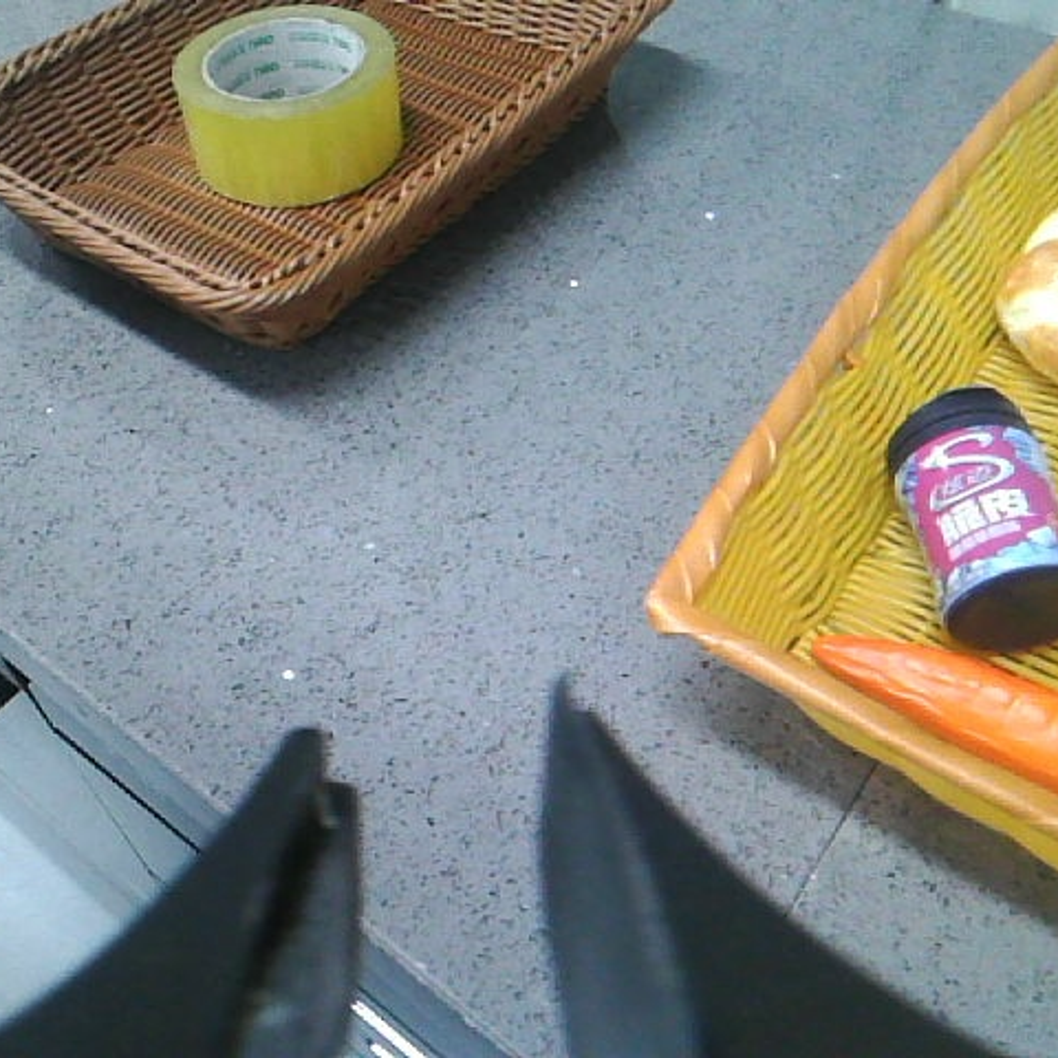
From the yellow wicker basket at pixel 799,549, in which camera directions and by how much does the tape at pixel 305,142 lie? Left/right, up/down, forward/back please. [millimetres]

Left by 181 millimetres, up by 187 millimetres, forward by 153 millimetres

Across the image, toward the small jar, which way does the tape need to go? Left or right?

Right

Relative to the tape, is the small jar closer to or farther from the camera?

Closer

The direction from the small jar to the tape in the image: down or up?

Up

